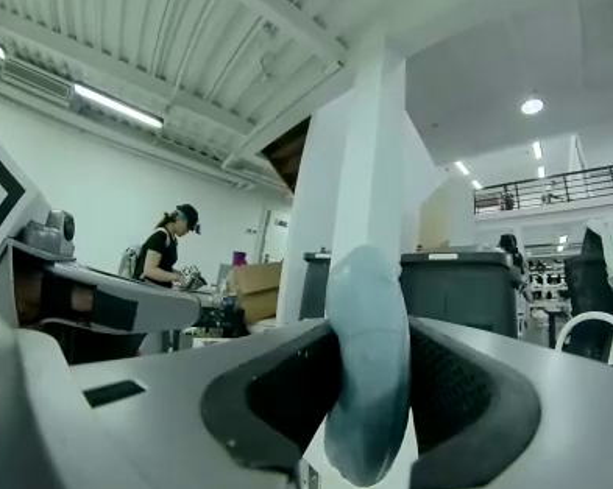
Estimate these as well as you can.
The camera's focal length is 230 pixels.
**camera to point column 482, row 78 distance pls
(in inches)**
About 122.2 in from the camera.

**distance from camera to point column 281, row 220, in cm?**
It's roughly 453.5 cm from the lens.

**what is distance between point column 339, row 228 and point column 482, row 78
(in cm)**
499.9 cm

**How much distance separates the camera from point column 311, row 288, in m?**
It's roughly 1.628 m from the lens.

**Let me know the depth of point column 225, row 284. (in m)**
2.230 m, roughly.

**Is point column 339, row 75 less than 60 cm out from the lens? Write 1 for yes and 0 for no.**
0

